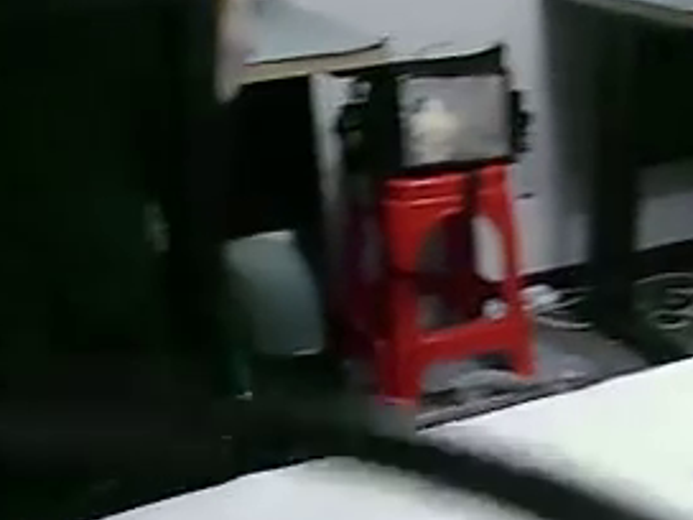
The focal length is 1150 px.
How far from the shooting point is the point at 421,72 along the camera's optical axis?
2.111m

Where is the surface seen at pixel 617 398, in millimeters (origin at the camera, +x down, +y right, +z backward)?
(71, 140, -580)

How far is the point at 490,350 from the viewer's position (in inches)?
87.54

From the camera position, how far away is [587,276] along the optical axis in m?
2.596

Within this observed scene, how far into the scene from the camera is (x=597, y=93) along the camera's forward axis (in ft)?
8.260

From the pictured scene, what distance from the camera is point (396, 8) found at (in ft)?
8.025

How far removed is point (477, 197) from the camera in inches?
85.17

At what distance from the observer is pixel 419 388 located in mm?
2219

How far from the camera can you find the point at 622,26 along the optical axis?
2374mm

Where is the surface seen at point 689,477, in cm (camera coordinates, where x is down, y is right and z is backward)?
(9.8, 15.5, -50.3)

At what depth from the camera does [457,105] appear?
2.130 m
